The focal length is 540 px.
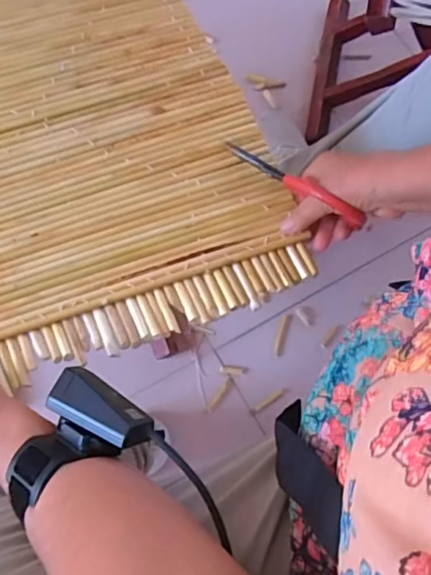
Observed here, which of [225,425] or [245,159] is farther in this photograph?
[225,425]

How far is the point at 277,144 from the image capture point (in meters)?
0.875

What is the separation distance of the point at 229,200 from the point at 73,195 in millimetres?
153

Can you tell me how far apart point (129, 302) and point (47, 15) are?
344 mm

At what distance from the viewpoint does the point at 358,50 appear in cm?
102.9

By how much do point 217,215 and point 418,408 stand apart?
14.18 inches

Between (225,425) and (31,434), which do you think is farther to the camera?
(225,425)

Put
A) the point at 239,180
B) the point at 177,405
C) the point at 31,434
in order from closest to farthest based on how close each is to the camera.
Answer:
the point at 31,434
the point at 239,180
the point at 177,405

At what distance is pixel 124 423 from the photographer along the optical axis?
1.103 ft

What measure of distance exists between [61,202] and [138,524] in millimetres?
331

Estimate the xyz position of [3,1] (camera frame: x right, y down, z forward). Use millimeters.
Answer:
(-237, -315, 599)

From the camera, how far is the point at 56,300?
0.486 meters

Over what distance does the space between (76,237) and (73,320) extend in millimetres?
81

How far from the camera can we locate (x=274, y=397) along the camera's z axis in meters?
0.804

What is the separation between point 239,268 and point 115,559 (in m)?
0.310

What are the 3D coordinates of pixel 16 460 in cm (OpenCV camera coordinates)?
(-12.9, 11.2, 34.0)

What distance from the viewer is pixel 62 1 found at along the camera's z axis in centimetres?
61.2

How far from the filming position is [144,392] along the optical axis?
30.80 inches

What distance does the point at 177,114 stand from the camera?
574 mm

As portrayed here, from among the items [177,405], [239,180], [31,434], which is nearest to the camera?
[31,434]

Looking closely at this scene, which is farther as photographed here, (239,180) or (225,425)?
(225,425)

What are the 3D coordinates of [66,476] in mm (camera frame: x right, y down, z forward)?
(-92, 116, 324)

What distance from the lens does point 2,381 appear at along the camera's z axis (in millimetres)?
462
